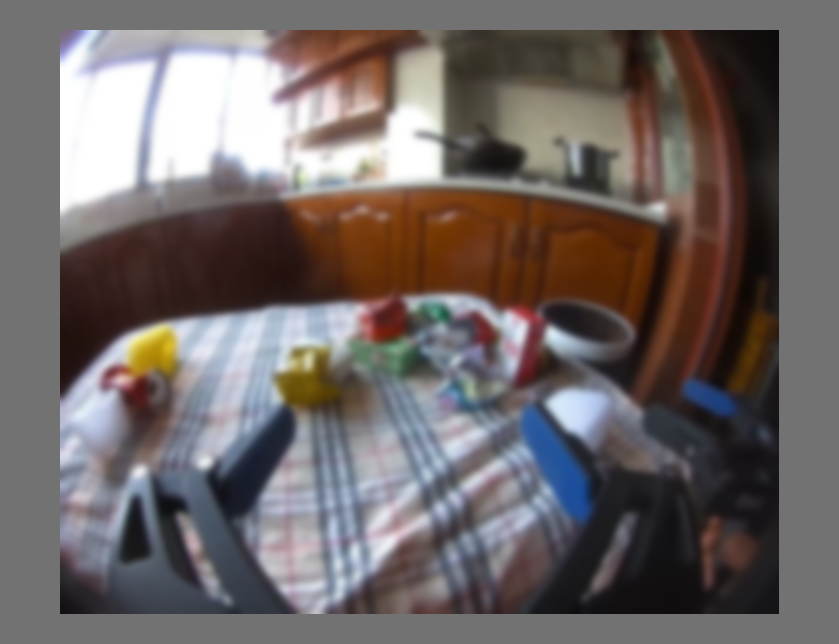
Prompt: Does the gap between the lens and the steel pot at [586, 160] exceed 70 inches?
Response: no

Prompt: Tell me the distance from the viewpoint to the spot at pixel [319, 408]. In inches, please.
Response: 10.5 inches

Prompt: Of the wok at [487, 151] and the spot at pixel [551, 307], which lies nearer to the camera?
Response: the spot at pixel [551, 307]

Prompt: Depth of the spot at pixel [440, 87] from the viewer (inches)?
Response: 37.7 inches

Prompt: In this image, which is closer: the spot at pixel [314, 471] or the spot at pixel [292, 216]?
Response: the spot at pixel [314, 471]

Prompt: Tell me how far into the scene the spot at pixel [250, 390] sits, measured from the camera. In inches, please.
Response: 11.0 inches

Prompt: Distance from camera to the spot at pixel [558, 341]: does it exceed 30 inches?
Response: no

